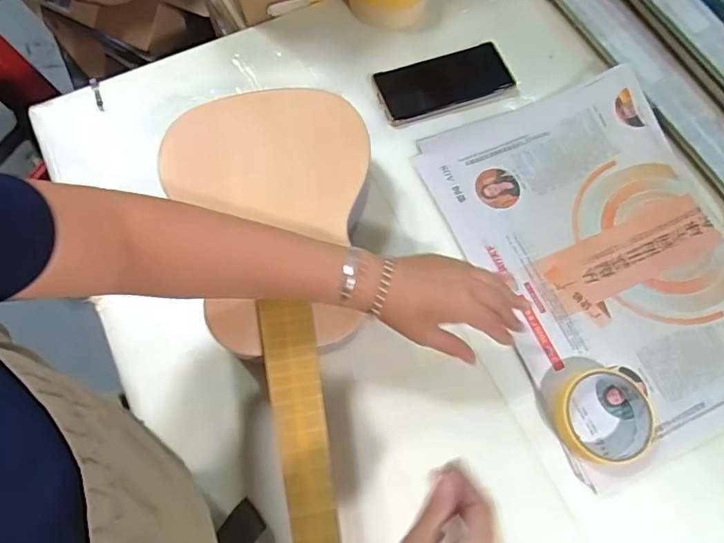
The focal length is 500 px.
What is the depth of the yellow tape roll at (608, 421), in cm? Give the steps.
Edge pixels: (549, 417), (654, 417)
Actual span across the line of sight ≈ 9.8 cm
Span in pixels = 654 − 549 = 105 px
Depth = focal length × actual span ÷ span in pixels = 500 × 9.8 ÷ 105 = 46.7 cm
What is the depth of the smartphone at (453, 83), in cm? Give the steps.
Edge pixels: (380, 101), (506, 65)
Actual span across the line of sight ≈ 15.8 cm
Span in pixels = √((506 − 380)² + (101 − 65)²) = 131 px
Depth = focal length × actual span ÷ span in pixels = 500 × 15.8 ÷ 131 = 60.3 cm
